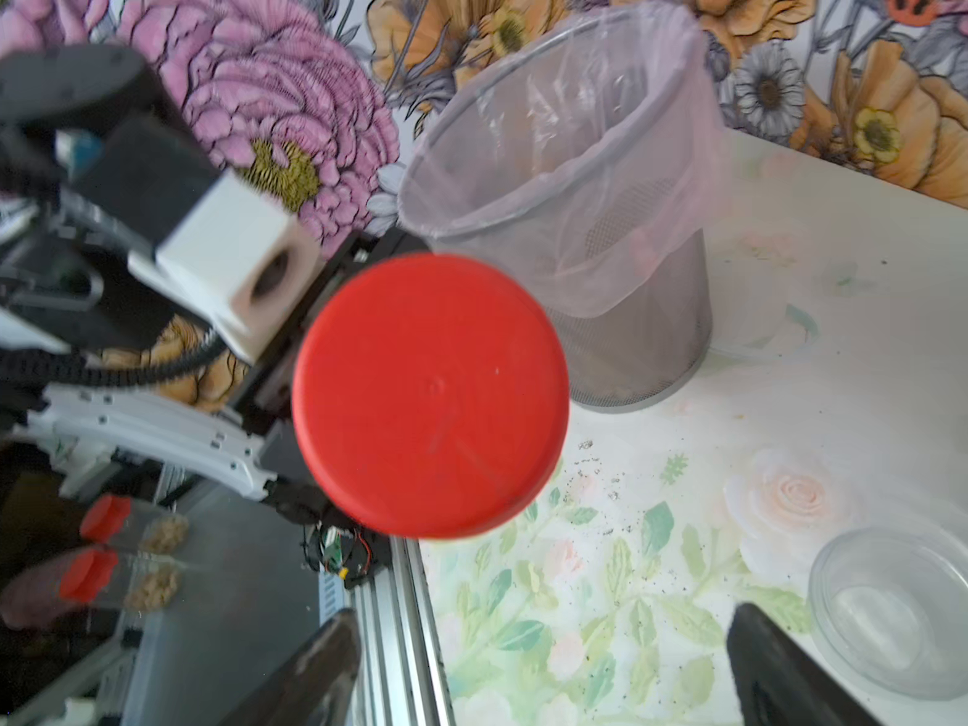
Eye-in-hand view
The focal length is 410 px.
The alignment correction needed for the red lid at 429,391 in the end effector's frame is 26mm to the left and 47mm up.
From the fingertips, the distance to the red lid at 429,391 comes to 56mm.
